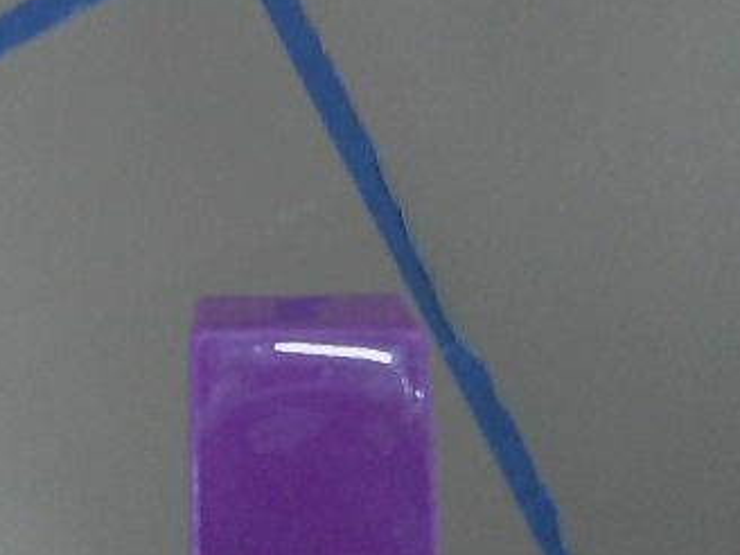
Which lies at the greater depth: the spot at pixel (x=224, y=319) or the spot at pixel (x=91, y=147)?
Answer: the spot at pixel (x=91, y=147)
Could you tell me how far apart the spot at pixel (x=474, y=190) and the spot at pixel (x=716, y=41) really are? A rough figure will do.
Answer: 8 cm
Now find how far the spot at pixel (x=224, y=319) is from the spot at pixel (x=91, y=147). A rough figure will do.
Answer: 16 cm
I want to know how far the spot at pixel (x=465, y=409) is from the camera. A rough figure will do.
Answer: 31 cm
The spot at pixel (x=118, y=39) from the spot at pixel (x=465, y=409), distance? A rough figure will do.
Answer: 15 cm
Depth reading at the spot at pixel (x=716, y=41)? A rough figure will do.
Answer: 31 cm
